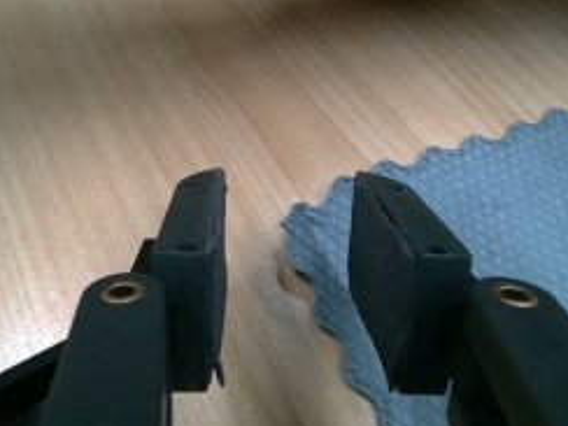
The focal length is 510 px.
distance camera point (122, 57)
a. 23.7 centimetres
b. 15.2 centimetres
b
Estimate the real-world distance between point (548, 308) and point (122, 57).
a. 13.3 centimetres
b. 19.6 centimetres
a
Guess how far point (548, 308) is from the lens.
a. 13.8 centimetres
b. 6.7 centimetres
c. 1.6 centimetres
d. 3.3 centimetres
b
